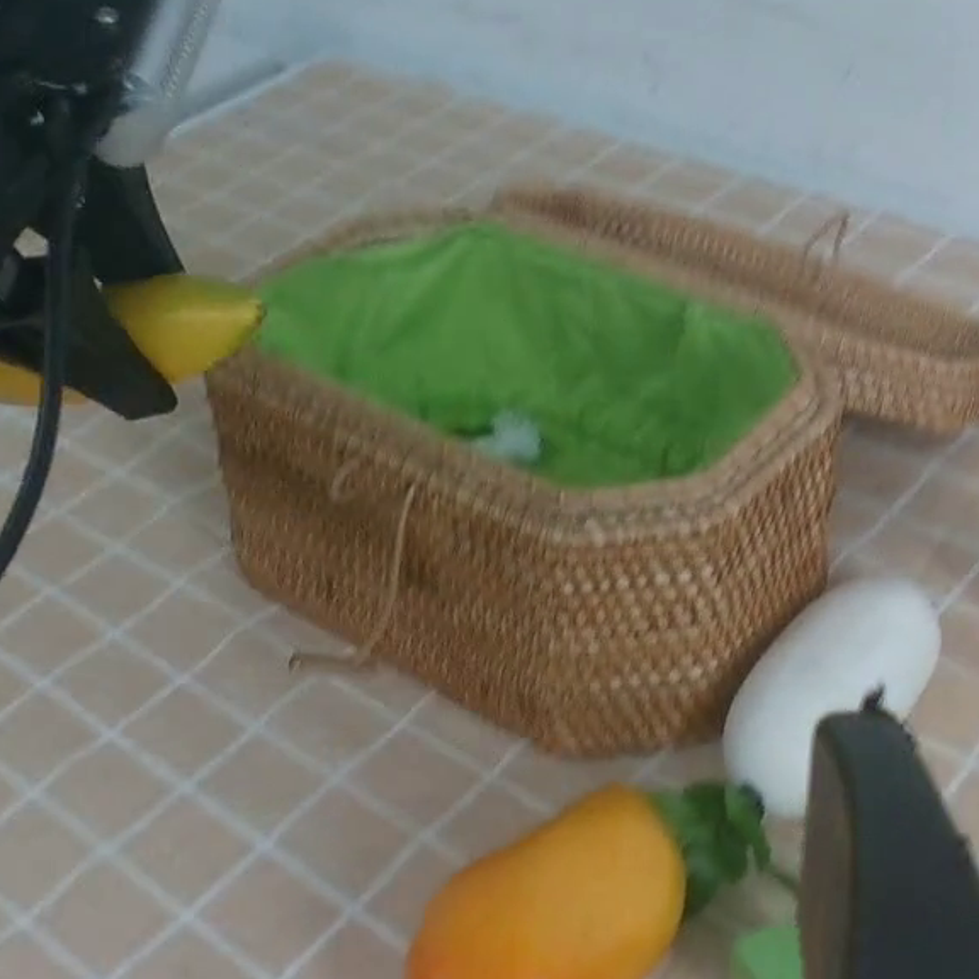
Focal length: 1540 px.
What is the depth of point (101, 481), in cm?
81.2
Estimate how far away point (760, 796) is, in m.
0.569
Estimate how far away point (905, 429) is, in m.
0.784
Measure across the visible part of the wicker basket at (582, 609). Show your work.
Physical size: about 26.5 cm
Edge pixels: (237, 557), (827, 544)
Apparent size = sqrt((827 - 237)^2 + (557 - 544)^2) = 590 px
